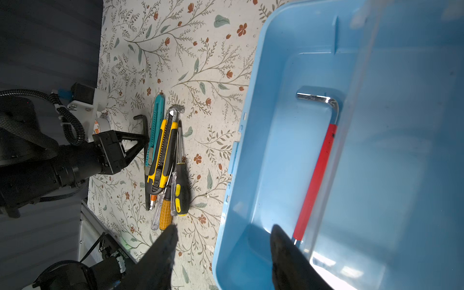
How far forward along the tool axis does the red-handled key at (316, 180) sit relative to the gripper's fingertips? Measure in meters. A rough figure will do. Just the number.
0.08
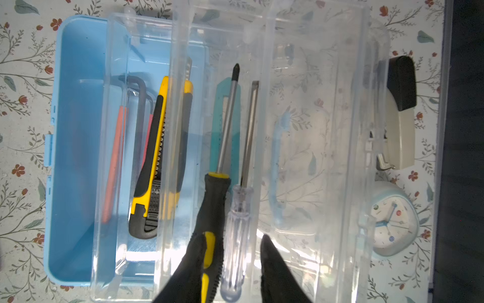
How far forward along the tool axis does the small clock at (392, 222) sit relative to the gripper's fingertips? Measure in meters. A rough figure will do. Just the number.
0.11
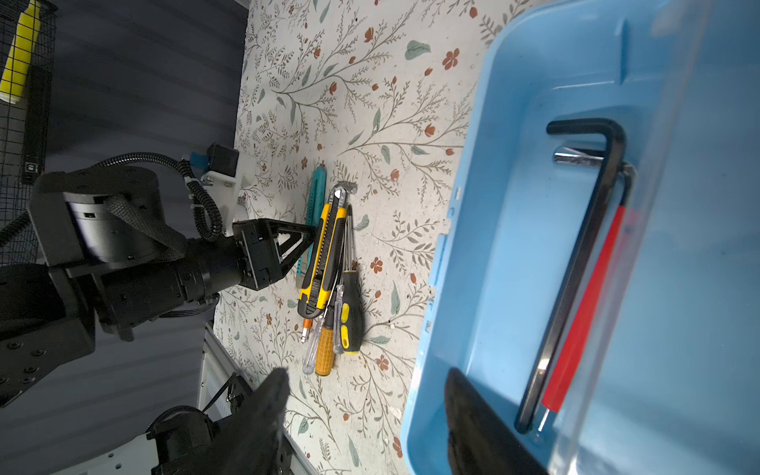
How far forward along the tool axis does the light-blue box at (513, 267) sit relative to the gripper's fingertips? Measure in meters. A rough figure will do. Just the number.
0.10
